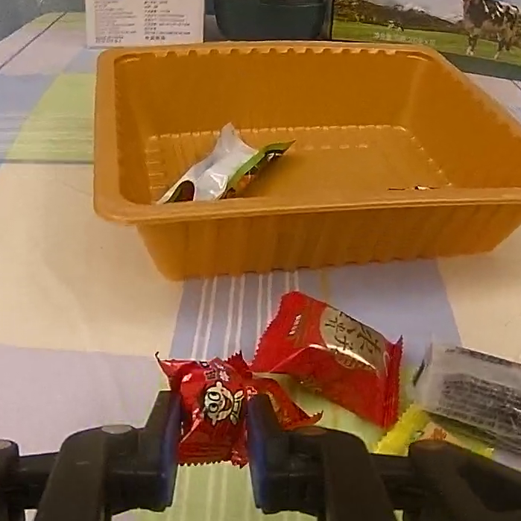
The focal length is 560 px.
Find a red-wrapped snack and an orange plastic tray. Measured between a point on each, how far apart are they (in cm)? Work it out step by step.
Red-wrapped snack: at (311, 341), depth: about 22.2 cm
Orange plastic tray: at (402, 163), depth: about 39.8 cm
Gap across the image: about 14.9 cm
Depth gap = 39.8 - 22.2 = 17.6 cm
Distance = sqrt(gap across the image^2 + depth gap^2) = sqrt(14.9^2 + 17.6^2) = 23.1 cm
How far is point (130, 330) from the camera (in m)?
0.270
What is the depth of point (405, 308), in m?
0.287
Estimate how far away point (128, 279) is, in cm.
29.6
